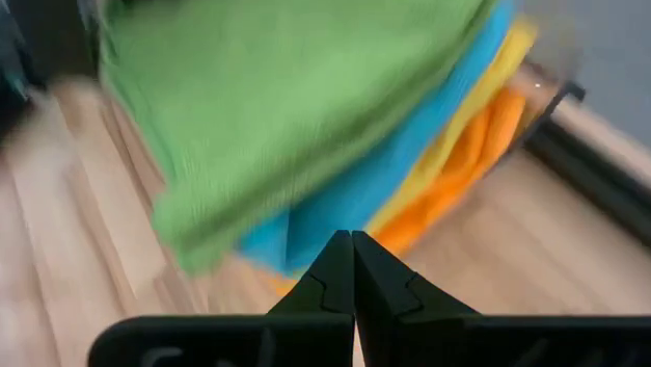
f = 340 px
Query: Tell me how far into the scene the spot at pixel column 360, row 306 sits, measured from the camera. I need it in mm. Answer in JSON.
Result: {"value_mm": 85}
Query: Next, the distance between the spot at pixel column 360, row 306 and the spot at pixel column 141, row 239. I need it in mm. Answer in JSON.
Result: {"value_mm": 296}
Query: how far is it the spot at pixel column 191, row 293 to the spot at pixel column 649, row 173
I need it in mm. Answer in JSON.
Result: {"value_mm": 319}
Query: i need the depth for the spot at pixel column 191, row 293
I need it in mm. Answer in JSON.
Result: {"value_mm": 280}
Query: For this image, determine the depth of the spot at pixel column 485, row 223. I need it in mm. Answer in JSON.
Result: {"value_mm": 210}
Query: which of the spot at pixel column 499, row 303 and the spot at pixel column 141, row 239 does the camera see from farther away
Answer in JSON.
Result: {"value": "spot at pixel column 141, row 239"}
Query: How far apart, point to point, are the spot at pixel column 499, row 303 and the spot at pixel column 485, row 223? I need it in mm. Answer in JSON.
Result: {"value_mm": 48}
